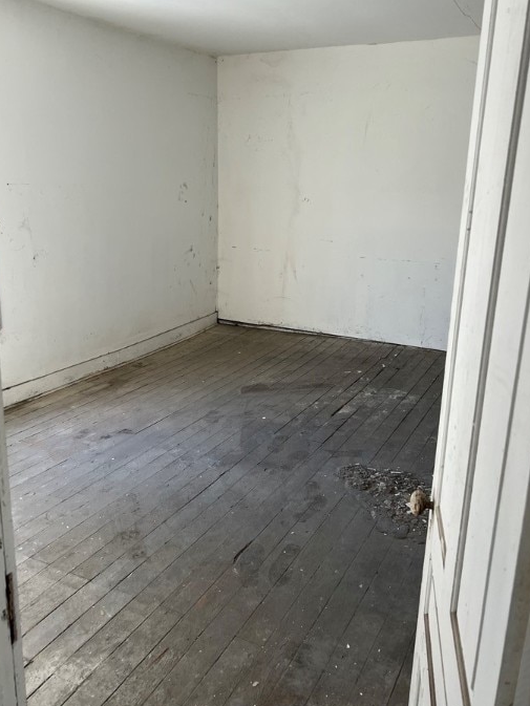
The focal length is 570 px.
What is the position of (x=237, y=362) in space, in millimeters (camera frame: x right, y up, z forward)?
(-247, -83, 5143)

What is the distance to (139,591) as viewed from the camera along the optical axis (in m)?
2.29

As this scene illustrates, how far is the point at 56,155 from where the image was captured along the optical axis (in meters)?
4.06

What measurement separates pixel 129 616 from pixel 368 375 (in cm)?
311

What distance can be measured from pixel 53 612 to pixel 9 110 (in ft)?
10.2

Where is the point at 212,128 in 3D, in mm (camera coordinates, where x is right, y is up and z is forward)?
(-541, 2316, 5784)

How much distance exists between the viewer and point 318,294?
5.91 meters

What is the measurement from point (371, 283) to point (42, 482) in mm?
3691

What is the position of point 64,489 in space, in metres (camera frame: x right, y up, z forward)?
(-1.06, -0.72, 3.01)

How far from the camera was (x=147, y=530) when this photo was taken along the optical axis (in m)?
2.69

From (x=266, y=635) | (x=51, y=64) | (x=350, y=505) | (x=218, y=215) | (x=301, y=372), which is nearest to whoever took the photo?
(x=266, y=635)

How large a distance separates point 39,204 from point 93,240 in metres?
0.60

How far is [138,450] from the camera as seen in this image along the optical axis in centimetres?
345

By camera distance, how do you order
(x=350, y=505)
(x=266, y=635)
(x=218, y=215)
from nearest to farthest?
(x=266, y=635) → (x=350, y=505) → (x=218, y=215)

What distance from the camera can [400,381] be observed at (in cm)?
470

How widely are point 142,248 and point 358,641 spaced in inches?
152

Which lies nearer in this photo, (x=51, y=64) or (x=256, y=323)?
(x=51, y=64)

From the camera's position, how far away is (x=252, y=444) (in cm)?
356

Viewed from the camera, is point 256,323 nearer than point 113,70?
No

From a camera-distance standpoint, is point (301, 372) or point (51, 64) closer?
point (51, 64)

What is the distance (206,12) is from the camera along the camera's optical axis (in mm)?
3999

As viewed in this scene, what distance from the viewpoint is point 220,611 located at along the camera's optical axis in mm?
2205

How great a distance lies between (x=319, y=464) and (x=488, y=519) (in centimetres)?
261
